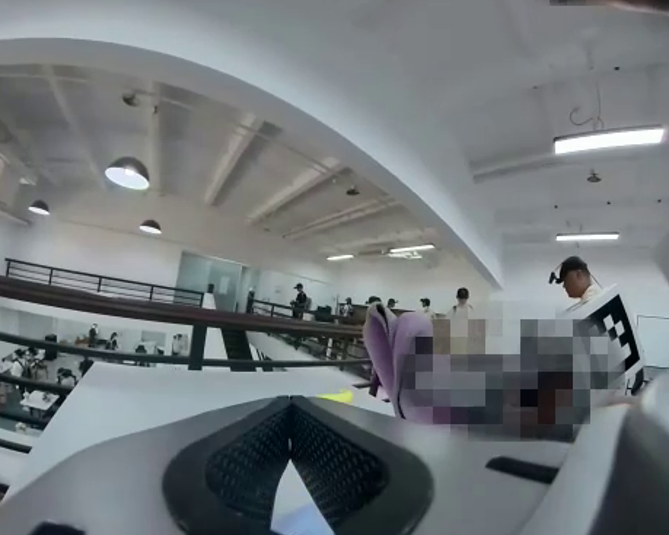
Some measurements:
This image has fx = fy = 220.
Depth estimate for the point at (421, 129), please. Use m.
2.470
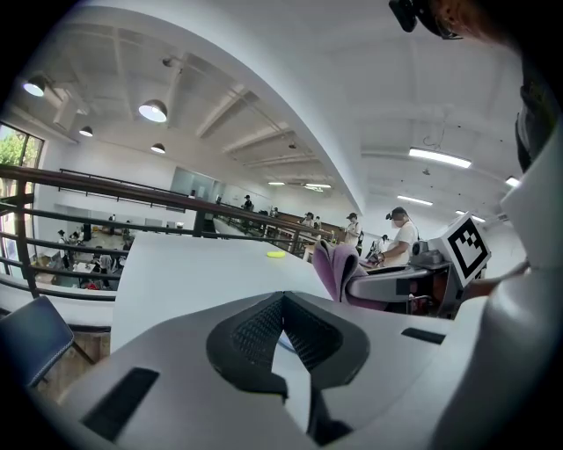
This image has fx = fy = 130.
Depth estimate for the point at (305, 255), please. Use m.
1.835
